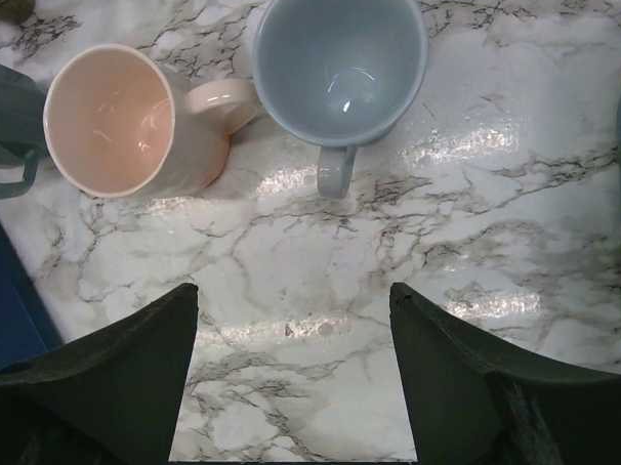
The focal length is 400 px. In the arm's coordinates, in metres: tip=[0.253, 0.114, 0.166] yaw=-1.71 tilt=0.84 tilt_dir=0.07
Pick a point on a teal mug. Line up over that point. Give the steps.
Teal mug: at (11, 101)
Spot straight below the gripper: (347, 255)
Gap right in the picture ≈ -0.225 m
Gap up in the picture ≈ 0.111 m
Picture right, in the arm's axes = (cos(yaw), sin(yaw)) = (cos(-1.71), sin(-1.71)) = (-0.139, -0.990)
Picture up, in the arm's axes = (-sin(yaw), cos(yaw)) = (0.990, -0.139)
Move = gap right × picture right + gap up × picture up = -0.225 × (-0.139, -0.990) + 0.111 × (0.990, -0.139) = (0.141, 0.207) m
Target = tip + move = (0.253, 0.114) + (0.141, 0.207) = (0.394, 0.321) m
Length of the move = √(0.141² + 0.207²) = 0.250 m
Lined up before the move (within 0.02 m)? 0.250 ≥ 0.02, so no
